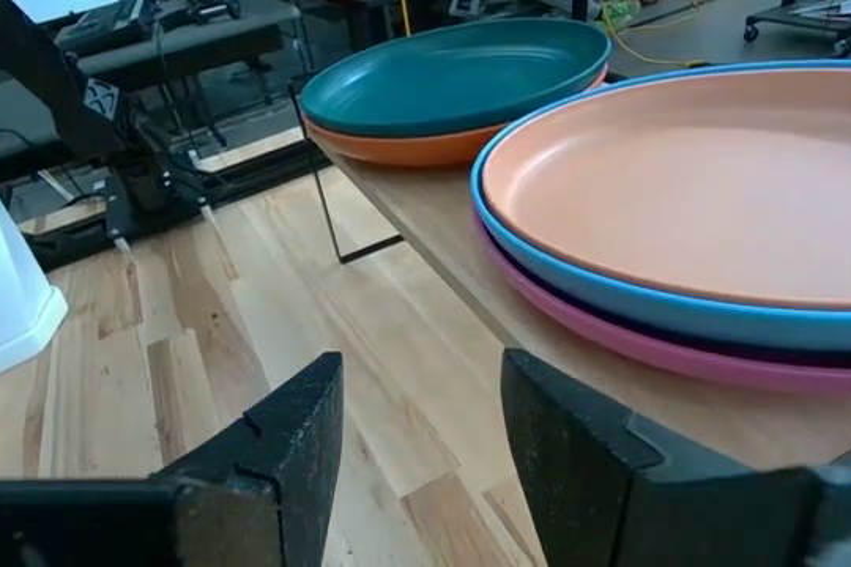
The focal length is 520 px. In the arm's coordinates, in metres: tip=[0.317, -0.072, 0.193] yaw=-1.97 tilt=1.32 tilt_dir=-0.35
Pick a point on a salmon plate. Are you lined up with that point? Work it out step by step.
Salmon plate: pixel (697, 174)
Going straight down, the gripper lands: below the picture
Error right in the picture ~ 0.125 m
Error up in the picture ~ 0.131 m
Picture right, in the arm's axes = (cos(yaw), sin(yaw)) = (cos(-1.97), sin(-1.97)) = (-0.389, -0.921)
Picture up, in the arm's axes = (-sin(yaw), cos(yaw)) = (0.921, -0.389)
Move = error right * picture right + error up * picture up = 0.125 * (-0.389, -0.921) + 0.131 * (0.921, -0.389) = (0.072, -0.166) m
New position = tip + move = (0.317, -0.072) + (0.072, -0.166) = (0.389, -0.238) m
Length of the move = sqrt(0.072**2 + (-0.166)**2) = 0.181 m
Lined up (within 0.02 m)? 0.181 >= 0.02, so no
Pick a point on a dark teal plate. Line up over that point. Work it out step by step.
Dark teal plate: pixel (460, 71)
Going straight down, the gripper lands: below the picture
Error right in the picture ~ 0.047 m
Error up in the picture ~ 0.310 m
Picture right, in the arm's axes = (cos(yaw), sin(yaw)) = (cos(-1.97), sin(-1.97)) = (-0.389, -0.921)
Picture up, in the arm's axes = (-sin(yaw), cos(yaw)) = (0.921, -0.389)
Move = error right * picture right + error up * picture up = 0.047 * (-0.389, -0.921) + 0.310 * (0.921, -0.389) = (0.267, -0.164) m
New position = tip + move = (0.317, -0.072) + (0.267, -0.164) = (0.584, -0.236) m
Length of the move = sqrt(0.267**2 + (-0.164)**2) = 0.313 m
Lined up to begin with (within 0.02 m)? 0.313 >= 0.02, so no
